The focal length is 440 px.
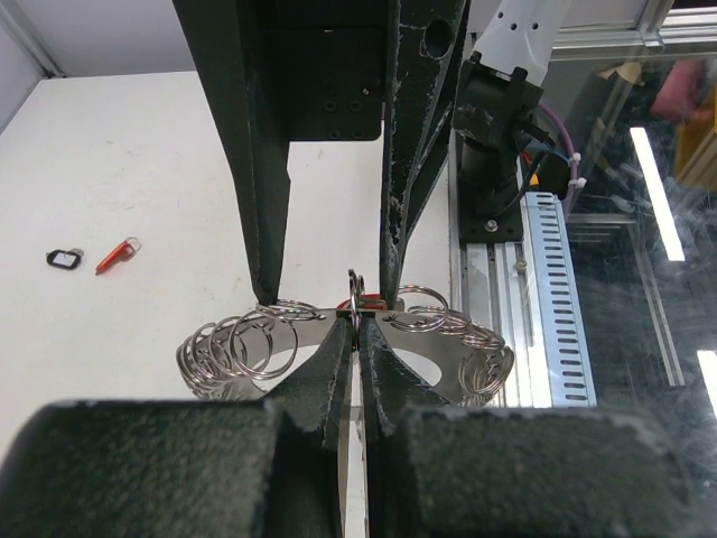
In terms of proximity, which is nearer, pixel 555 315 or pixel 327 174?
pixel 555 315

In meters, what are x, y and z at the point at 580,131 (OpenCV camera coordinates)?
(0.286, -0.182, 0.561)

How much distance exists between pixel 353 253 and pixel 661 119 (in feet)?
1.426

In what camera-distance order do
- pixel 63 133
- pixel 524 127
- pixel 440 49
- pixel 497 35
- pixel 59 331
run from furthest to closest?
pixel 63 133
pixel 59 331
pixel 524 127
pixel 497 35
pixel 440 49

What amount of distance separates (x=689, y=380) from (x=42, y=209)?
0.783 m

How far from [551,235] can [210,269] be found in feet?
1.278

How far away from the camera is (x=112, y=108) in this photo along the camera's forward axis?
2.287 feet

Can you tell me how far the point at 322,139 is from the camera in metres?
0.185

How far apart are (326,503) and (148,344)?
46.4 cm

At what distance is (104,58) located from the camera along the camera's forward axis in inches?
31.03

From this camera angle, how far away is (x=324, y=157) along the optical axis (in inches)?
23.04

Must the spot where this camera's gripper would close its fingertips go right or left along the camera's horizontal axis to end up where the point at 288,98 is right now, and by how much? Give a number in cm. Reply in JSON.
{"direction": "left", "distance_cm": 2.7}

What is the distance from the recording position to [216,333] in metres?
0.171

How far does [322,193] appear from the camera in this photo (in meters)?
0.553

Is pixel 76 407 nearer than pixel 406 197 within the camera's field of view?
Yes

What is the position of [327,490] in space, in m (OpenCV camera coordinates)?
(-0.005, 0.032, 0.065)

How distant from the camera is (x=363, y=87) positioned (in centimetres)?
16.4

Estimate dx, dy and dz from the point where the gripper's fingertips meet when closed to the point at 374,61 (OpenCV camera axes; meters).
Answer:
(0.005, -0.093, 0.005)

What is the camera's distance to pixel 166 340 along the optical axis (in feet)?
1.543

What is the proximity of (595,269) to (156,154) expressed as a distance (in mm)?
589

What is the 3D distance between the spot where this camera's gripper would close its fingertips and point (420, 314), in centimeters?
2.3

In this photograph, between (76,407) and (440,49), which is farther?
(440,49)

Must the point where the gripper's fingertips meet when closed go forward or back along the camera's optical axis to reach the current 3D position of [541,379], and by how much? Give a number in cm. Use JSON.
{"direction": "forward", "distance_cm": 25.6}

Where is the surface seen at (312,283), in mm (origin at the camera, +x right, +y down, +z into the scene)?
(-52, 11, 486)

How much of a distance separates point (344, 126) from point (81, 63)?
0.865 meters

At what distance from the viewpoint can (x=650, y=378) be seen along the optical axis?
0.395m

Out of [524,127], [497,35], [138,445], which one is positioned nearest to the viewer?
[138,445]
